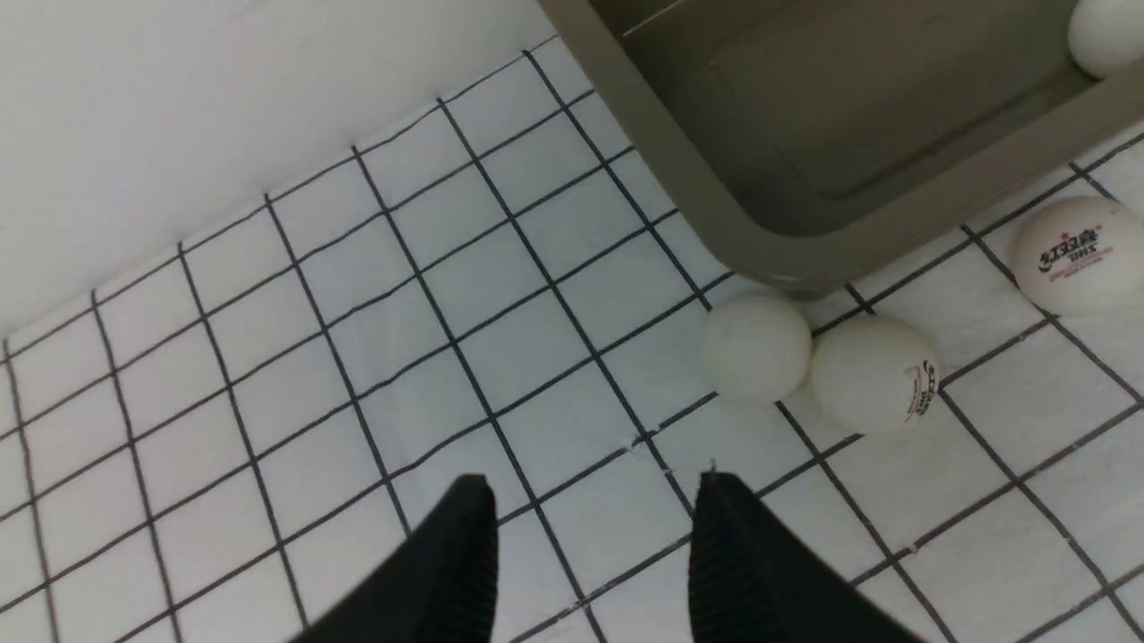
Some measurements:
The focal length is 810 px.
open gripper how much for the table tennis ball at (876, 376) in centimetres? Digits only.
4.1
